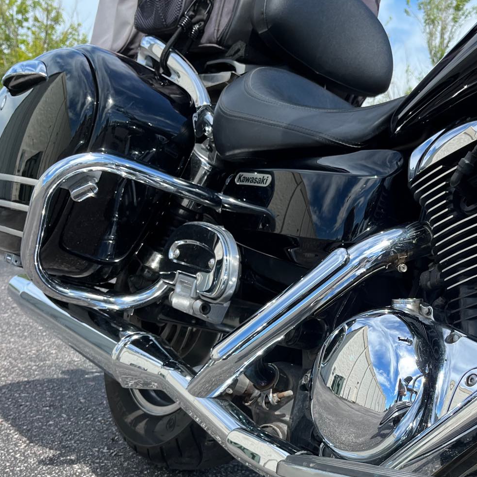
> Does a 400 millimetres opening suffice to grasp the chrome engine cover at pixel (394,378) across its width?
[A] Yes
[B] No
A
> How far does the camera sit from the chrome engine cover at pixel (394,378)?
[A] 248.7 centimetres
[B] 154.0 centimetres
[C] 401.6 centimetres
B
